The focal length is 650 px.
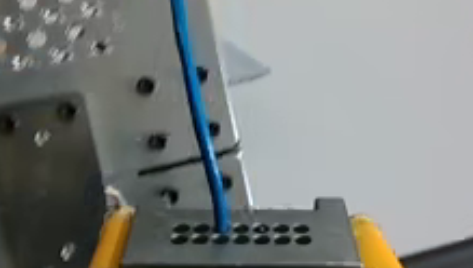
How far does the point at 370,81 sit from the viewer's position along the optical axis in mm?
392

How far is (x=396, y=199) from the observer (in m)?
0.399

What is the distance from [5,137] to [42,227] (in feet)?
0.166

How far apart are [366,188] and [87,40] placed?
0.186m

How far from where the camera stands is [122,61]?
350 millimetres

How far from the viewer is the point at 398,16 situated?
396mm

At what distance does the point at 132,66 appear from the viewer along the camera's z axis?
1.153 feet

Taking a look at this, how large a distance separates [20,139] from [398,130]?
0.219 meters

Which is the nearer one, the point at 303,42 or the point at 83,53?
the point at 83,53

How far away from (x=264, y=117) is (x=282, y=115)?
0.010m

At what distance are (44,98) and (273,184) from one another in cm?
13.9

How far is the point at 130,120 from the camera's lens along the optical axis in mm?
350

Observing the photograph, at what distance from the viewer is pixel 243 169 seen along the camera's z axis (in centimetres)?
35.9

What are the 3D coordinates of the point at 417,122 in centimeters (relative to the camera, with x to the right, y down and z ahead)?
(11.1, -0.7, 40.0)

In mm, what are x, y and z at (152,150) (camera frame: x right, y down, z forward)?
(-46, 9, 352)

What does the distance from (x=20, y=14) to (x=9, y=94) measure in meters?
0.042

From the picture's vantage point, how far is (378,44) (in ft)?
1.287

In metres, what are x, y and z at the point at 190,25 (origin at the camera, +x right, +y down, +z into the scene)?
(-0.025, -0.060, 0.356)

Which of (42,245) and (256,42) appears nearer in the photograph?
(42,245)

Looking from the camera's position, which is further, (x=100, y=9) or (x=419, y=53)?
(x=419, y=53)

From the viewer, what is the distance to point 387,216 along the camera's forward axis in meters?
0.400
